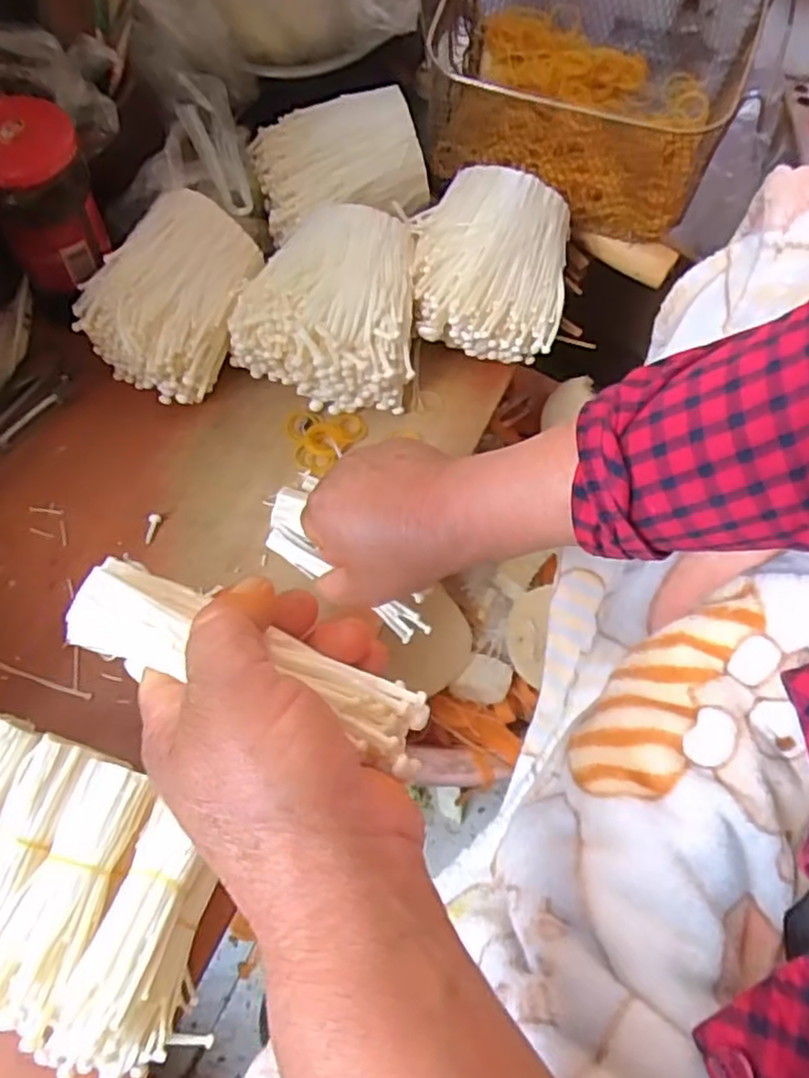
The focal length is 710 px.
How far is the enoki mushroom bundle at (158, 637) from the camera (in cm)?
24.4
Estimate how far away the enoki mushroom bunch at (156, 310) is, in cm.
48.5
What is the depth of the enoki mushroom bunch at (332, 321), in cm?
48.6
